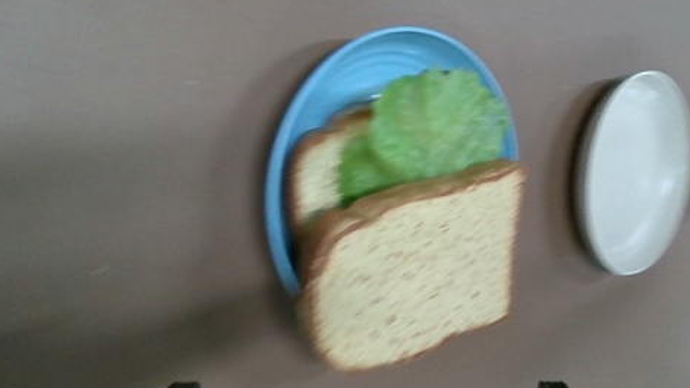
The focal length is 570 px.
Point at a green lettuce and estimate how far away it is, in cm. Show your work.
Position in the image: (440, 123)
Edge pixels: (398, 78), (428, 177)
Size in the image = sqrt((428 - 398)^2 + (177 - 78)^2) = 103 px
Real size ≈ 6.1 cm
Depth = focal length * real size / size in the image = 570 * 6.1 / 103 = 33.8 cm
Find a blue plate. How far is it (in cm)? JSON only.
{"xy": [359, 71], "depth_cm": 34.5}
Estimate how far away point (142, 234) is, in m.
0.283
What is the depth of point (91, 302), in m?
0.271
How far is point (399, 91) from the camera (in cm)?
33.0
